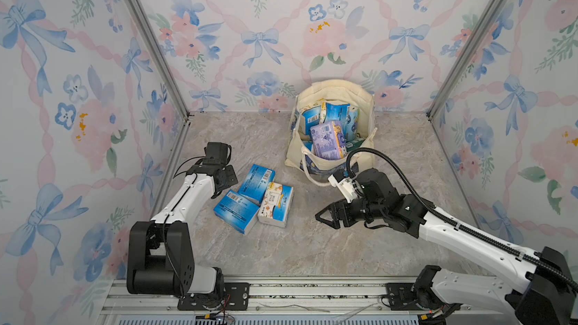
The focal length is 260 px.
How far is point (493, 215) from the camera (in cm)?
88.7
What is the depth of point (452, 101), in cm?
112.5
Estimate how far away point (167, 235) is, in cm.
43.5
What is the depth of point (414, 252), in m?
0.843
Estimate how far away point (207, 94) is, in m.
1.199
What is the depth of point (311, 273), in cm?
80.3
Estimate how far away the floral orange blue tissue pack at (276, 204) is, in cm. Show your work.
Edges: (262, 200), (290, 208)
True span ≈ 9.9 cm
Span in pixels = √((290 − 262)² + (208 − 200)²) = 29 px
Depth = focal length × true span / span in pixels = 260 × 9.9 / 29 = 88.8 cm
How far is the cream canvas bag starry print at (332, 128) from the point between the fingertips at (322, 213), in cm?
26.8
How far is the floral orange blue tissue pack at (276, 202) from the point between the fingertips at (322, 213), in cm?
18.8
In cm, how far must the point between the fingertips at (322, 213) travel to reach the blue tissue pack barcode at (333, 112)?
34.7
